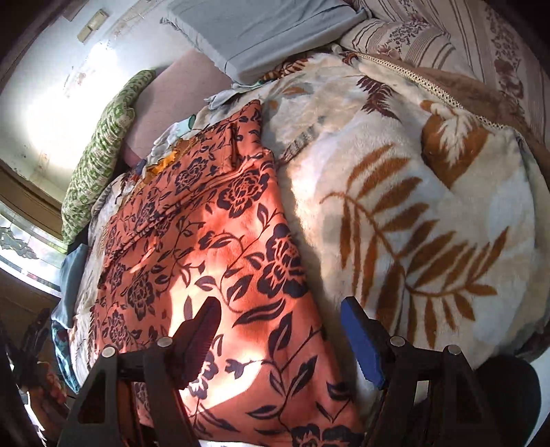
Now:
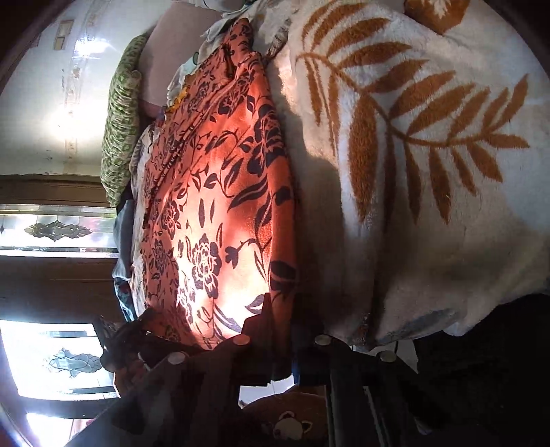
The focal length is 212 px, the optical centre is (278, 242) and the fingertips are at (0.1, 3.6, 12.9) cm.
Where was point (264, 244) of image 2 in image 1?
[282, 366]
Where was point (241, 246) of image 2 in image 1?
[249, 362]
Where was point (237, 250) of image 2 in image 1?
[243, 364]
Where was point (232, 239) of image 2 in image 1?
[237, 353]
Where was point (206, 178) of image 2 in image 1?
[199, 277]
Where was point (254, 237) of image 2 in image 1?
[269, 358]
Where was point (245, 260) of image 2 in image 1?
[255, 376]
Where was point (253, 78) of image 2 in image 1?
[267, 184]
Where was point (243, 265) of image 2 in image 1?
[251, 379]
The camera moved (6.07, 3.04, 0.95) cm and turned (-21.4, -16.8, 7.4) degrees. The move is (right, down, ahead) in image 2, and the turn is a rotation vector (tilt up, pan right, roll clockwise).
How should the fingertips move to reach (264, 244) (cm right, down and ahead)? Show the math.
In image 1: (282, 366)
Lens distortion: large, but it mostly cancels out here
Corrected for the turn = (282, 366) rotated by (21.4, 16.8, -7.4) degrees = (352, 274)
Disparity in x = 352 - 264 = 88 px
Pixels from centre = 352 - 278 = 74 px
Depth = (focal length * move right - pixels from centre * move ahead) / disparity = (212 * 6.07 - 74 * 0.95) / 88 = (1286.84 - 70.3) / 88 = 1216.54 / 88 = 13.8 cm
Right of the camera = (x - centre x) * depth / focal length = (264 - 278) * 13.8 / 212 = -0.9 cm
Down from the camera = (y - centre y) * depth / focal length = (244 - 242) * 13.8 / 212 = 0.1 cm
From the fingertips = (right, down, depth) - fingertips = (-0.9, 0.1, 13.8) - (0.1, 3.6, 12.9) = (-1.0, -3.5, 0.9) cm
Between the fingers? no
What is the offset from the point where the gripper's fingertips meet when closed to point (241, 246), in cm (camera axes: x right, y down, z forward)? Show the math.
In image 1: (249, 362)
Lens distortion: large, but it mostly cancels out here
Corrected for the turn = (249, 362) rotated by (21.4, 16.8, -7.4) degrees = (321, 271)
Disparity in x = 321 - 241 = 80 px
Pixels from centre = 321 - 278 = 43 px
Depth = (focal length * move right - pixels from centre * move ahead) / disparity = (212 * 6.07 - 43 * 0.95) / 80 = (1286.84 - 40.85) / 80 = 1245.99 / 80 = 15.6 cm
Right of the camera = (x - centre x) * depth / focal length = (241 - 278) * 15.6 / 212 = -2.7 cm
Down from the camera = (y - centre y) * depth / focal length = (246 - 242) * 15.6 / 212 = 0.3 cm
From the fingertips = (right, down, depth) - fingertips = (-2.7, 0.3, 15.6) - (0.1, 3.6, 12.9) = (-2.8, -3.3, 2.7) cm
Between the fingers? no
